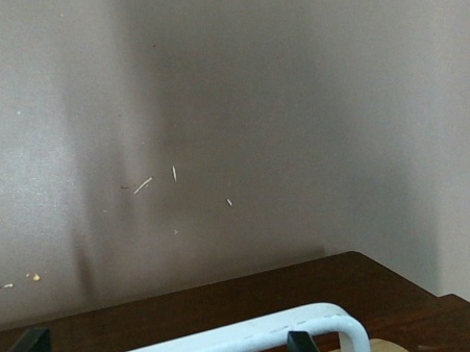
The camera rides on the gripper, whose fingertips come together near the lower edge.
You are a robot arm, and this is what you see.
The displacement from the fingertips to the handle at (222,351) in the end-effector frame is 2.2 centimeters right, 0.3 centimeters down and 0.3 centimeters back.
